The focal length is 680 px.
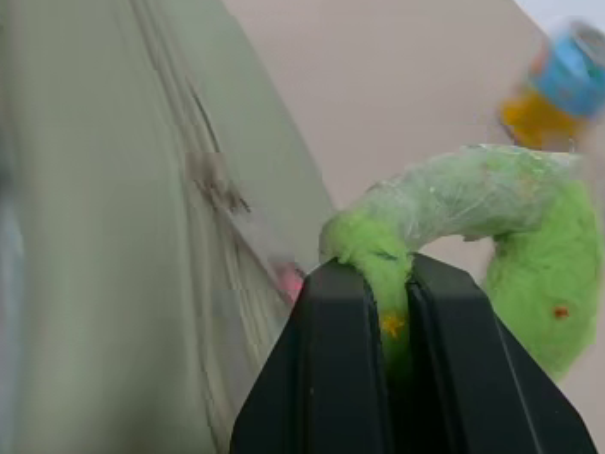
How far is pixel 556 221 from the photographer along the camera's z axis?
117mm

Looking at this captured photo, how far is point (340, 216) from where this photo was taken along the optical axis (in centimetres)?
9.6

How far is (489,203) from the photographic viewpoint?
0.11 metres

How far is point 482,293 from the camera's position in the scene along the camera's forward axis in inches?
3.12

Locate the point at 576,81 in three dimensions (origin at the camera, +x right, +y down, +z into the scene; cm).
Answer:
(19.5, -10.4, 47.4)

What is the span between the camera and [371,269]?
0.281 feet

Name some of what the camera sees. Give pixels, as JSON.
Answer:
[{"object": "fuzzy lime ring", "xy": [511, 235]}]

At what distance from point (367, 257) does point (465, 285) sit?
0.01 meters

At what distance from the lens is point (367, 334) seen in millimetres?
71

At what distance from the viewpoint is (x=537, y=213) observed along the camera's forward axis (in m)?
0.12

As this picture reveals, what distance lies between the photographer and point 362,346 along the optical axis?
2.74 inches

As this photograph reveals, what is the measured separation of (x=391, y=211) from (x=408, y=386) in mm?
24

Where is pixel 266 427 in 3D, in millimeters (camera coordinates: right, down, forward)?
(-3, 19, 66)
